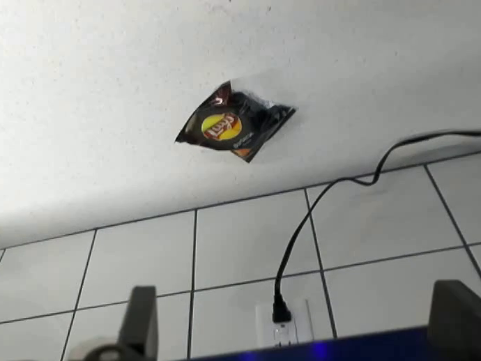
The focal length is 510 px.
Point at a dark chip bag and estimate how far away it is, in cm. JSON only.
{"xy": [235, 120], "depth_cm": 76.3}
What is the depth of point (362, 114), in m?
0.811
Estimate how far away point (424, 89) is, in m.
0.782
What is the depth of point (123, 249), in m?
0.931
